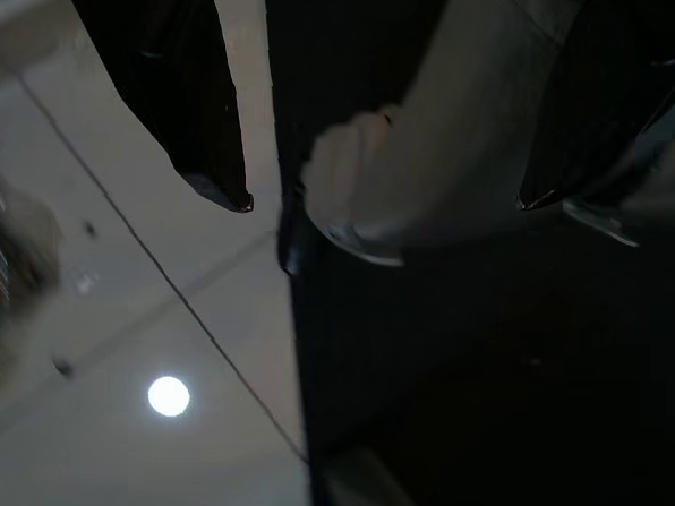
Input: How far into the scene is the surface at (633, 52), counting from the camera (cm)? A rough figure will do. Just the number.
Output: 7
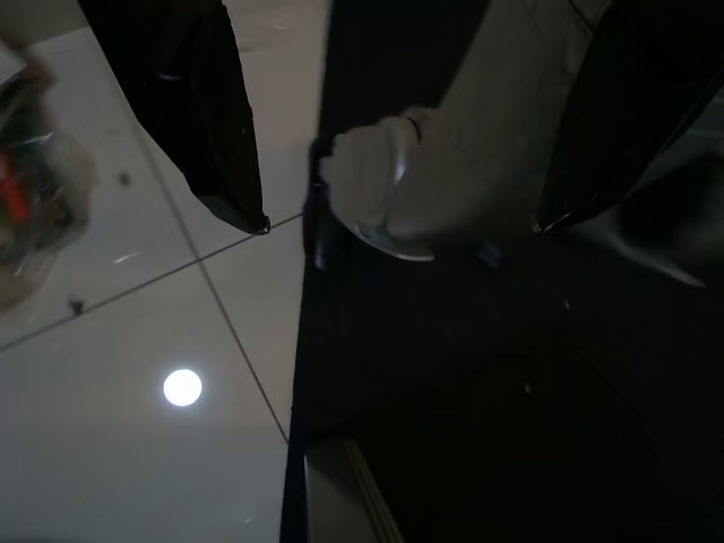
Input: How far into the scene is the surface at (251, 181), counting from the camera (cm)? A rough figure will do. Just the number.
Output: 11
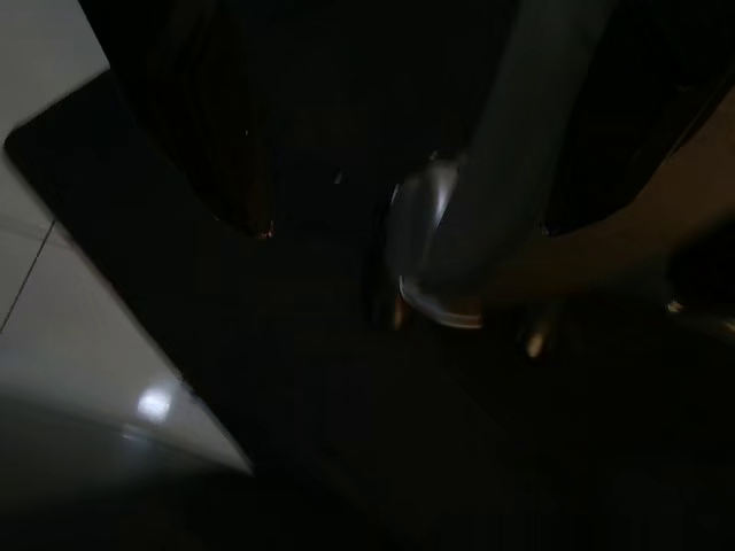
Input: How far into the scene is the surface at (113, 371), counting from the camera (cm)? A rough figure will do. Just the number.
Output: 58
